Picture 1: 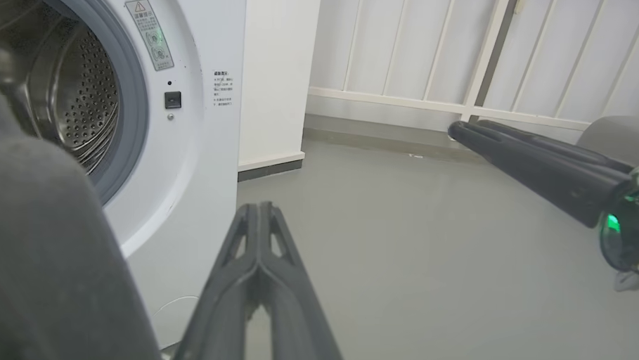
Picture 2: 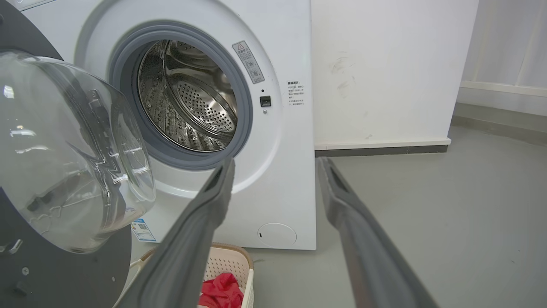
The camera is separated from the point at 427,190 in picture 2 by 83cm.
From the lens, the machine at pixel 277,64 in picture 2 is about 39cm away.
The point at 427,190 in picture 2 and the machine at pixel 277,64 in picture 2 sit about 82cm from each other.
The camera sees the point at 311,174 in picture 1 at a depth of 140cm.
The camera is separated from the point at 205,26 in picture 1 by 41cm.
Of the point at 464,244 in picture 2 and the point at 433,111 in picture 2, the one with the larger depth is the point at 433,111 in picture 2.
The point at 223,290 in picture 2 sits 52cm from the camera.
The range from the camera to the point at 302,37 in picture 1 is 123cm.
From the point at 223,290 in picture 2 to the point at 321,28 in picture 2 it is 97cm.
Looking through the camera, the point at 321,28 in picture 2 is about 86cm away.
